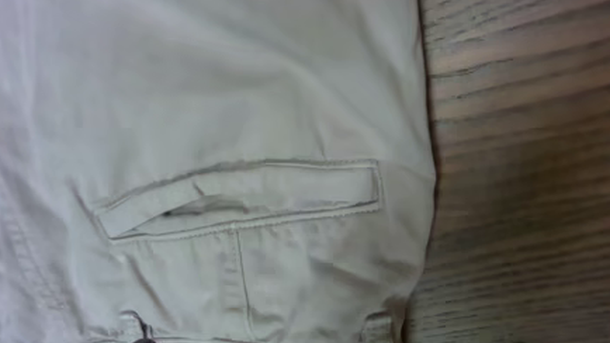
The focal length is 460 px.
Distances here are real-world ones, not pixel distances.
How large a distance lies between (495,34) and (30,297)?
301mm

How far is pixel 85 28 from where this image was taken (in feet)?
0.78

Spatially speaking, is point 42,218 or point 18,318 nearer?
point 42,218

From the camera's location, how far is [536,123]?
169 millimetres

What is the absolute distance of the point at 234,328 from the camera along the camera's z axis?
0.777ft

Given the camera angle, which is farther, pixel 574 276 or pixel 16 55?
pixel 16 55

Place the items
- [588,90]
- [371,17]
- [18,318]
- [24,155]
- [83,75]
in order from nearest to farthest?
1. [588,90]
2. [371,17]
3. [83,75]
4. [24,155]
5. [18,318]

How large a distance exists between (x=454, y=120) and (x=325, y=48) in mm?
61

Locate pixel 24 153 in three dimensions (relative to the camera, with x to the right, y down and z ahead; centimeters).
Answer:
(-15.9, -1.0, 26.8)

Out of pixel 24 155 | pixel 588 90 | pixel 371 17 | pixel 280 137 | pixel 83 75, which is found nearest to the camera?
pixel 588 90

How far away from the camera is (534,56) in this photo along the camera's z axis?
0.543 feet

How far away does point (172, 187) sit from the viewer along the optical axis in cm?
23.5

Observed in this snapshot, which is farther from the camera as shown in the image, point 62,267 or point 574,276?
point 62,267

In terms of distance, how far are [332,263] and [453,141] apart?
0.08 meters

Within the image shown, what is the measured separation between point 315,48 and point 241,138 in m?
0.05

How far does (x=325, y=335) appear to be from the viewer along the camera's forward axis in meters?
0.20

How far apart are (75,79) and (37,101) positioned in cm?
3.1

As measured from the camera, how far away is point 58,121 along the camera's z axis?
0.834 ft

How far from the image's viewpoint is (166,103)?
22.7 cm

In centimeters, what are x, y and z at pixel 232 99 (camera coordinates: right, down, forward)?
(-3.3, -3.3, 21.4)

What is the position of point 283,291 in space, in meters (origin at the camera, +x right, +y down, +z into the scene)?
(-0.010, 0.059, 0.221)

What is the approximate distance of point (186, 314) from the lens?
247mm

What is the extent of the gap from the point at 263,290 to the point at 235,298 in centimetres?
1.8
